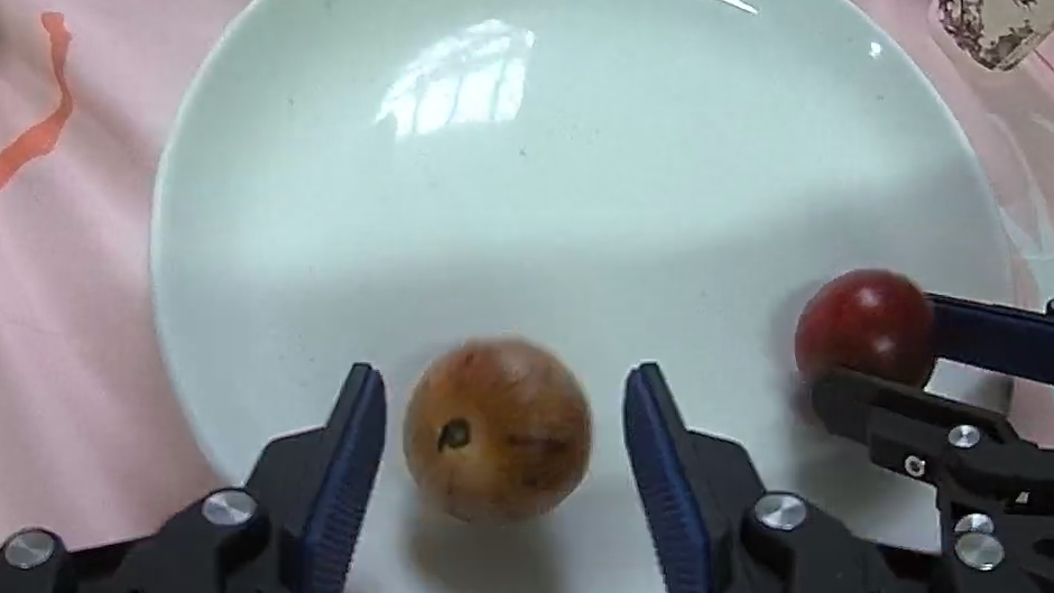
Measuring sideways from the dark red tomato at pixel column 866, row 320, which edge of the frame, right or left, could a ruler reach only in the longest distance?
Options: left | right
Answer:
left
Pushing the dark red tomato at pixel column 866, row 320 from its left side in the image, would it travel toward the edge or the middle of the photo?
Options: the middle | the edge
Answer:
the edge
